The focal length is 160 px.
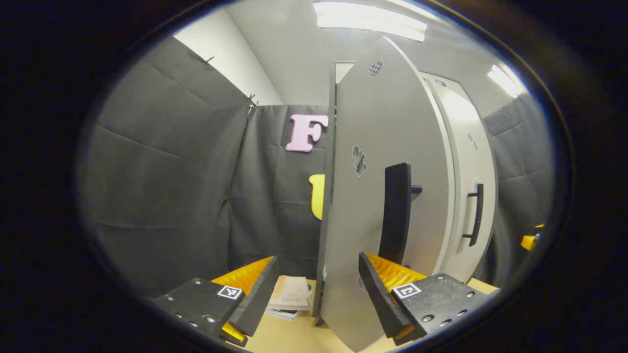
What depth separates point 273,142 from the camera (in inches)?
41.64

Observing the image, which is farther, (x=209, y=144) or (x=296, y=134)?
(x=296, y=134)

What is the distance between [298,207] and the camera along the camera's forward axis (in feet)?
3.08

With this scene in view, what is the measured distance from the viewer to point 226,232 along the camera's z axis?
83.3cm

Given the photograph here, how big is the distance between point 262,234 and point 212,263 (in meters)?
0.41

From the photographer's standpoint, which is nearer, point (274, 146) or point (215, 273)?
point (215, 273)

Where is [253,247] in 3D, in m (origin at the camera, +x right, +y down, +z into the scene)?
(-0.385, 0.499, 0.865)

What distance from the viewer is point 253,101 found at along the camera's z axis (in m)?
1.20

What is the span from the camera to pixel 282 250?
87.3 cm

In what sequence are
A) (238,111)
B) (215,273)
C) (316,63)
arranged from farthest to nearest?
1. (316,63)
2. (238,111)
3. (215,273)

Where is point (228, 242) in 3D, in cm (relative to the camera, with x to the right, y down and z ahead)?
(-55.7, 47.1, 83.4)

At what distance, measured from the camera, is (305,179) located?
3.240 ft

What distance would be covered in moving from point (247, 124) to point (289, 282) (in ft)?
4.08

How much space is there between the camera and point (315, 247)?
2.874 ft

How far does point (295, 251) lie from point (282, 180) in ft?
1.72

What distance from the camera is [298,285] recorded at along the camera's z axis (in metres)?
0.58

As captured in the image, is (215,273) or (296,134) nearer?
(215,273)

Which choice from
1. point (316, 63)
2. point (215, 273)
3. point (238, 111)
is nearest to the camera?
point (215, 273)

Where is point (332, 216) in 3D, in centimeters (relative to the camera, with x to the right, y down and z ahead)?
(4.2, 9.4, 34.0)

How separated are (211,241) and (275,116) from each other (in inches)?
43.50

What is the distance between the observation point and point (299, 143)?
1.06 meters

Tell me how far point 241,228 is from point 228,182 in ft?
1.15

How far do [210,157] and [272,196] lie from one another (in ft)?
1.57
